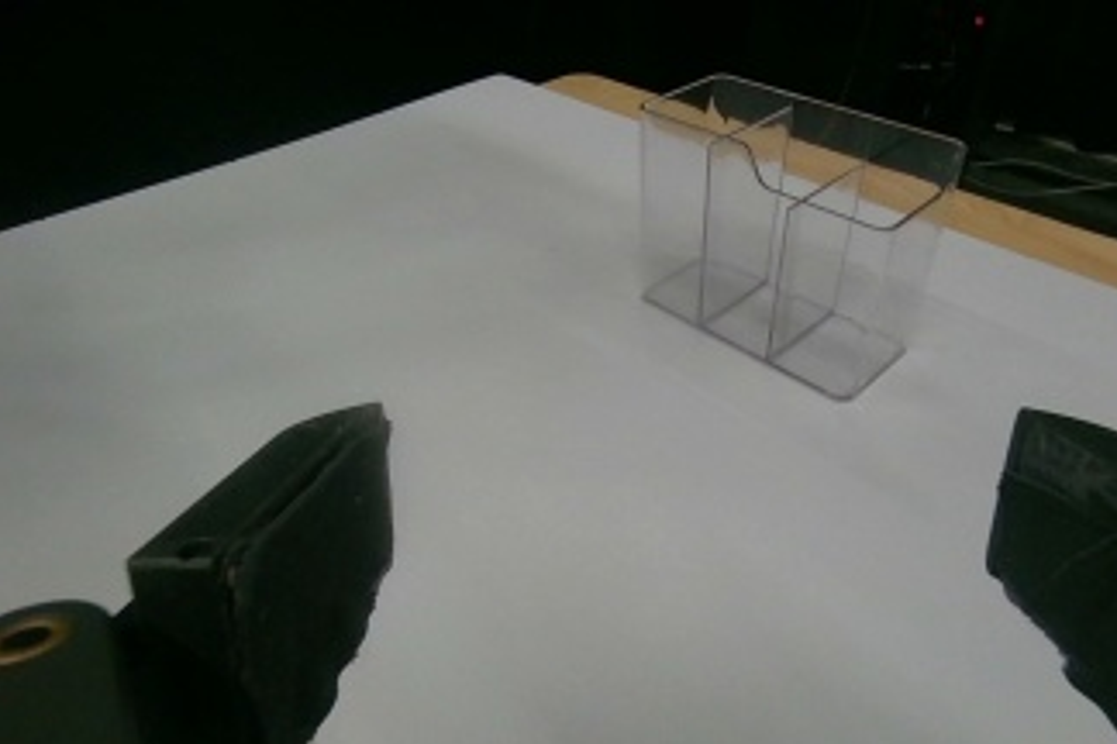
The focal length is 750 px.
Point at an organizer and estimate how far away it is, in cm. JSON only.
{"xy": [832, 218], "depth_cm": 28.7}
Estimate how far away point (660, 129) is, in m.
0.330
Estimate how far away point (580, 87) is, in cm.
67.4
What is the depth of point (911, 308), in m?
0.335
